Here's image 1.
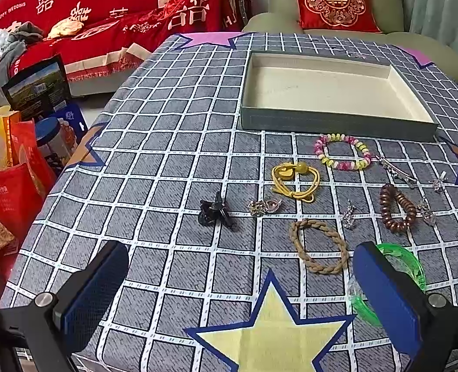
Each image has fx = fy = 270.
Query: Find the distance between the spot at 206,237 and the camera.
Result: 251 millimetres
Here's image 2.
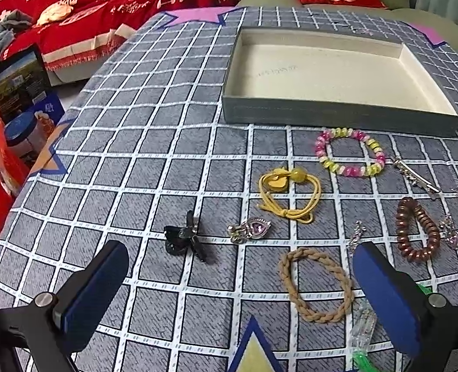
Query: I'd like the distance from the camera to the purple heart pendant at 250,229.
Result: 208 millimetres
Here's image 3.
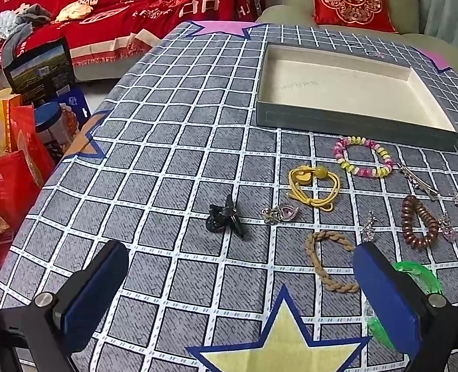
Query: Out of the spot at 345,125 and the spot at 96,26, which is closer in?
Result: the spot at 345,125
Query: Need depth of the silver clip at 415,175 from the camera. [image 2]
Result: 219 millimetres
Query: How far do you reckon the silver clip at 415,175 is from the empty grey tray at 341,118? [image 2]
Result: 99 millimetres
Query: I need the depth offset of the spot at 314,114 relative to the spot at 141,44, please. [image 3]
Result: -753 millimetres
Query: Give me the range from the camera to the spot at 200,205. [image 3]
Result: 254 millimetres
